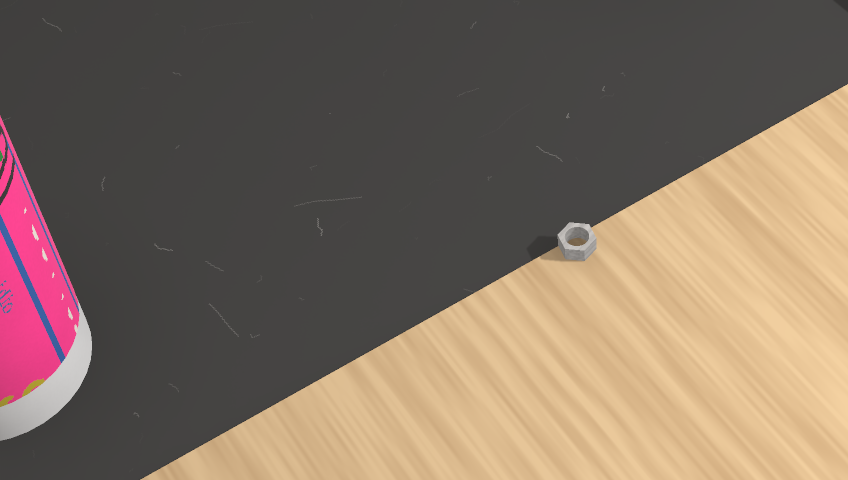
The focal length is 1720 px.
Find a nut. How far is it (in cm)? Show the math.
Pixel: (577, 233)
Edge pixels: (558, 241), (596, 241)
Span in pixels = 596 - 558 = 38 px
Real span ≈ 1.1 cm
Depth = focal length · real span / span in pixels = 1720 · 1.1 / 38 = 49.8 cm
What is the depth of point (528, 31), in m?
0.547
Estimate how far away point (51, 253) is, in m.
0.451
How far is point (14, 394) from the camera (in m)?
0.457
